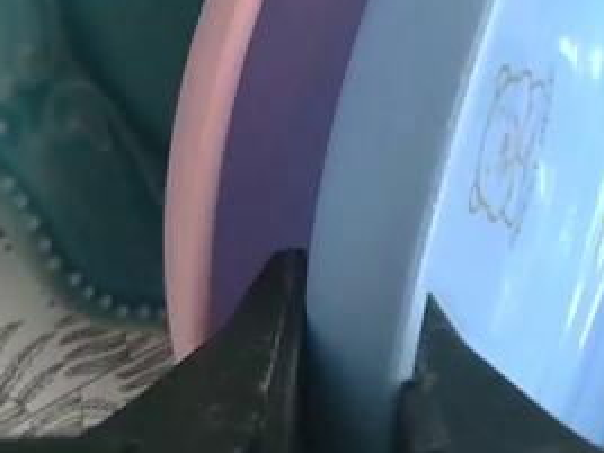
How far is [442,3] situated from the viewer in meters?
0.096

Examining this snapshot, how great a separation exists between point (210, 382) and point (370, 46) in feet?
0.139

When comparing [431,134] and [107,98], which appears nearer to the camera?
[431,134]

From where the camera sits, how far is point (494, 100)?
0.571ft

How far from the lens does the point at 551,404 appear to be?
23.0 centimetres

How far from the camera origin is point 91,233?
0.164 metres

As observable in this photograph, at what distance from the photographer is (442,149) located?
0.094 meters

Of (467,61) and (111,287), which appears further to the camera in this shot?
(111,287)

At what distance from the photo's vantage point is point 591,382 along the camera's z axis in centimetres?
24.1

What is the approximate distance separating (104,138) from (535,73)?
0.307ft

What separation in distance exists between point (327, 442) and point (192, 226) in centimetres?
3.5

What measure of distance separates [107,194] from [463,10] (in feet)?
0.304

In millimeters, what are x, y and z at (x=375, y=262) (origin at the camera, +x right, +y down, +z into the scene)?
(8, 4, 100)

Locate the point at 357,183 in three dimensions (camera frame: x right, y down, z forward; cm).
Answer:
(0.7, -0.5, 10.2)

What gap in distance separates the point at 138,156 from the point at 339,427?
3.38 inches

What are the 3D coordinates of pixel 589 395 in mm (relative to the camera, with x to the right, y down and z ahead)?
(79, 46, 240)

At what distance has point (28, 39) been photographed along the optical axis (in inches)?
5.95

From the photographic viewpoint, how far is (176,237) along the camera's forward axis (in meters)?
0.126

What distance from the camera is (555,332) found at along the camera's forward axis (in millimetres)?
230

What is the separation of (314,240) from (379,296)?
0.013 meters
